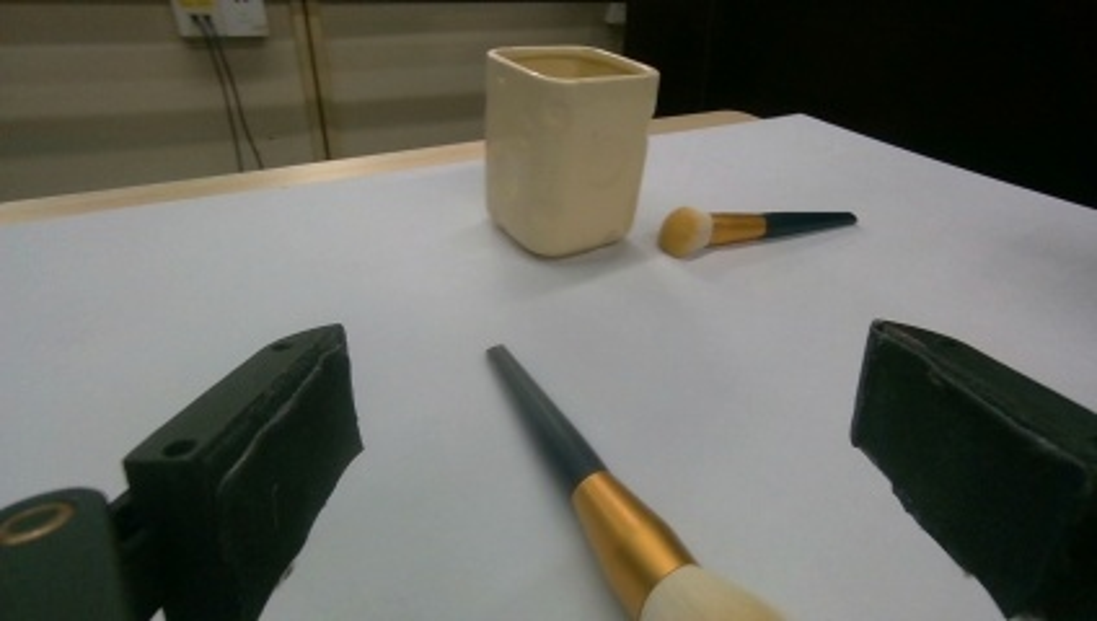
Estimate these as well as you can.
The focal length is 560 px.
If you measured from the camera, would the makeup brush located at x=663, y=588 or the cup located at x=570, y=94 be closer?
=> makeup brush
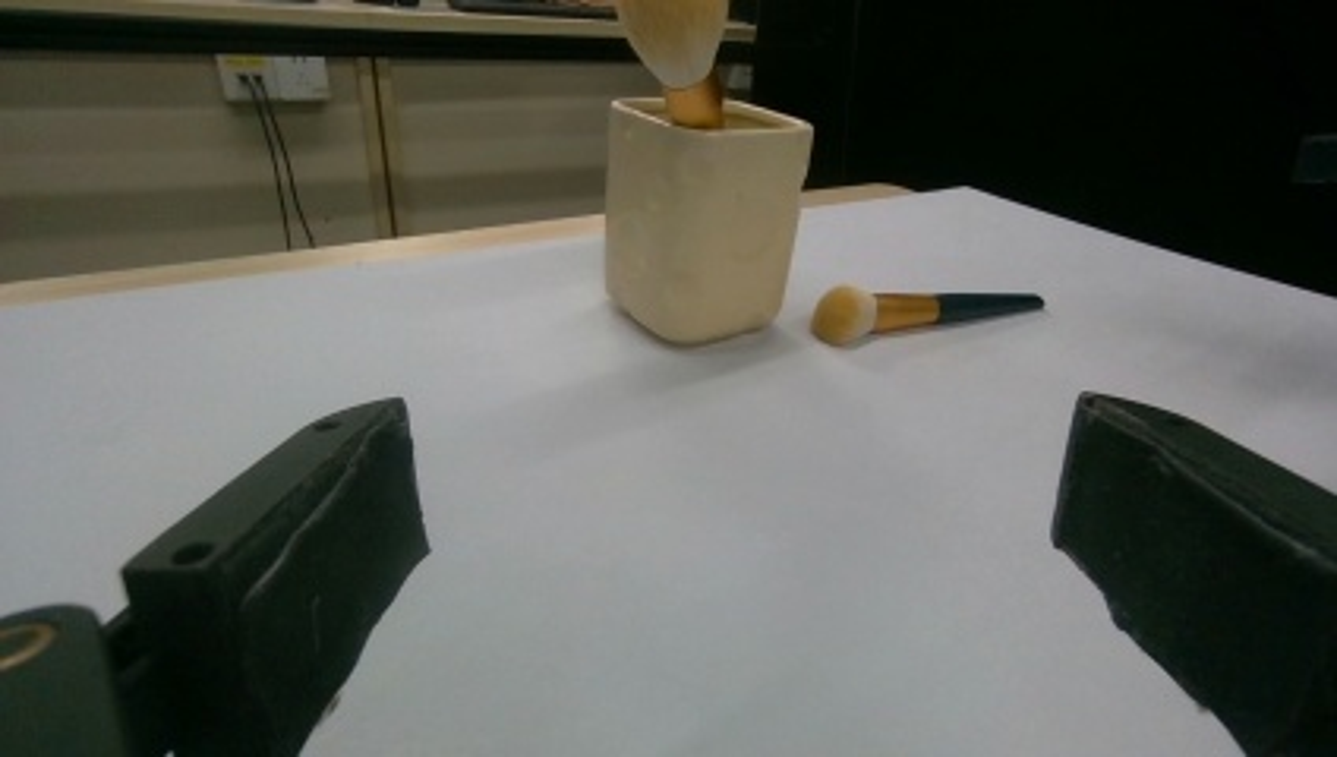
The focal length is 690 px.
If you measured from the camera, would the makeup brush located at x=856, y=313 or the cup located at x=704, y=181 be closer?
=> cup
